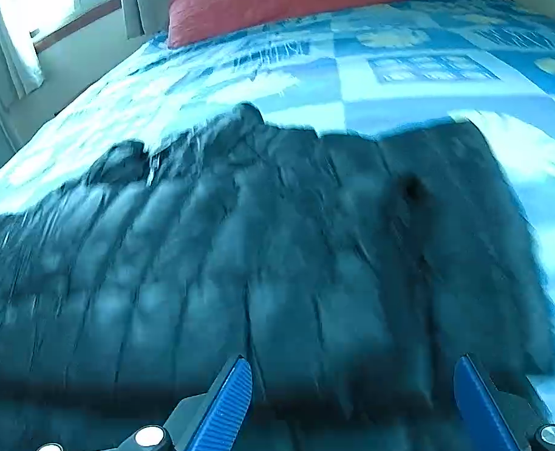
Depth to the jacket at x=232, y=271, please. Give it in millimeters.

200 mm

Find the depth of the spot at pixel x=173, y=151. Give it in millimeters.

365 mm

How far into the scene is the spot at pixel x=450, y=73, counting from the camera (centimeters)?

42.0 cm

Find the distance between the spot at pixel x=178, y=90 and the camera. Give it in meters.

0.640 m

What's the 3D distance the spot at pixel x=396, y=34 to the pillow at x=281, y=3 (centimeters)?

58.6 cm

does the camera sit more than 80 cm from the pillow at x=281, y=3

yes

